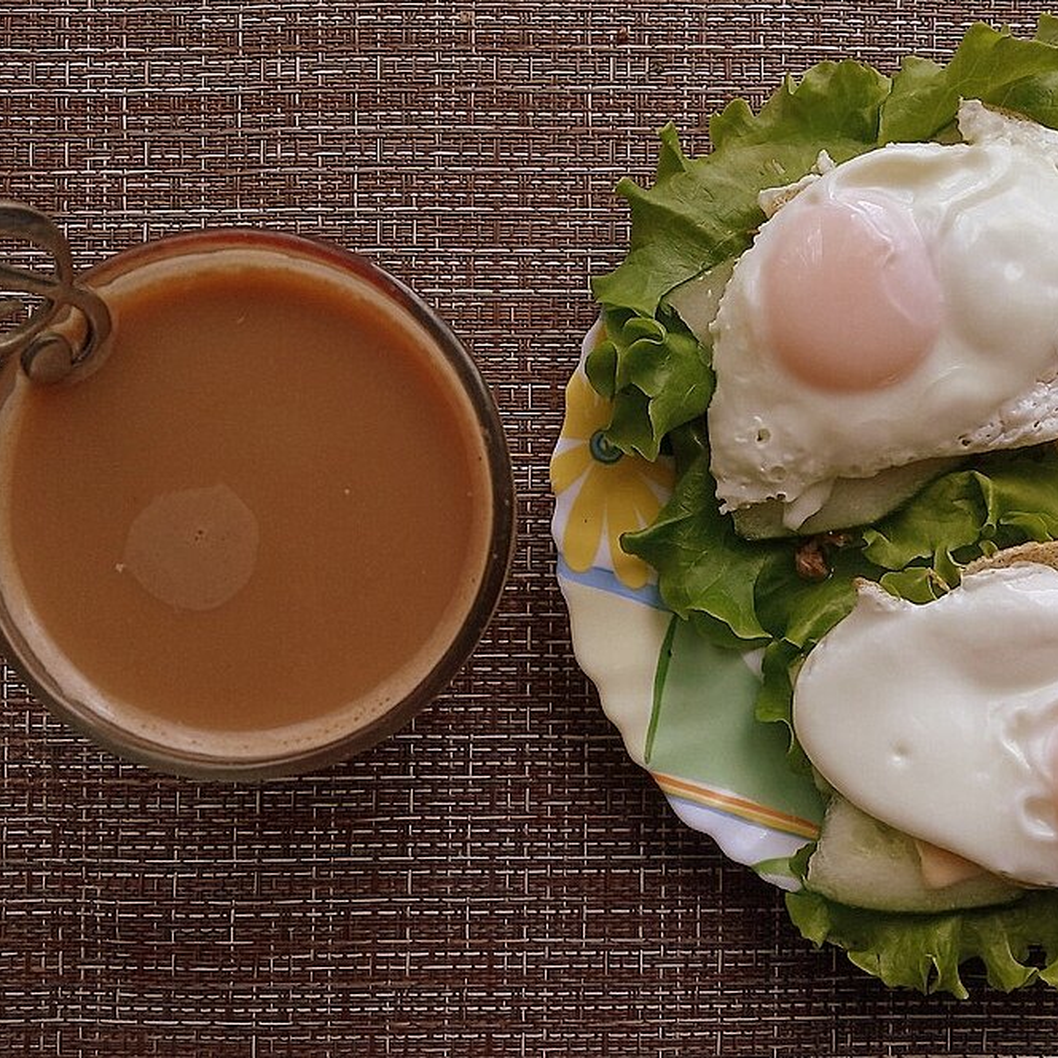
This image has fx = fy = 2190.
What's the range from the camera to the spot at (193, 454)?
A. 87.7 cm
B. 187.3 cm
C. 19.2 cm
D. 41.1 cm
D.
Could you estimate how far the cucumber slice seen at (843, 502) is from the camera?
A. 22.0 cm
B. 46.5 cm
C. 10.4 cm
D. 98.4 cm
B.
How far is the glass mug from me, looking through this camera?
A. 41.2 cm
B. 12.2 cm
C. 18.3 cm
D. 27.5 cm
A.
